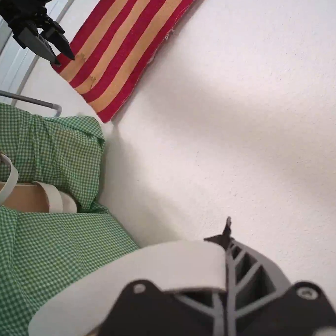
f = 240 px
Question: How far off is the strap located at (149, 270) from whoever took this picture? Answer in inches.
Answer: about 3.9 inches

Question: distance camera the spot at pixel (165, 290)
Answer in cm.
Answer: about 8.8 centimetres

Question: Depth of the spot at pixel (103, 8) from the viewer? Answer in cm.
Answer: about 71.4 centimetres

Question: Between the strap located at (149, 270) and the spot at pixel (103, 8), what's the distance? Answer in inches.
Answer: about 32.7 inches

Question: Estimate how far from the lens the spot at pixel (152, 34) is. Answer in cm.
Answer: about 59.1 centimetres

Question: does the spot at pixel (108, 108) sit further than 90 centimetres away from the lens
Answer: no

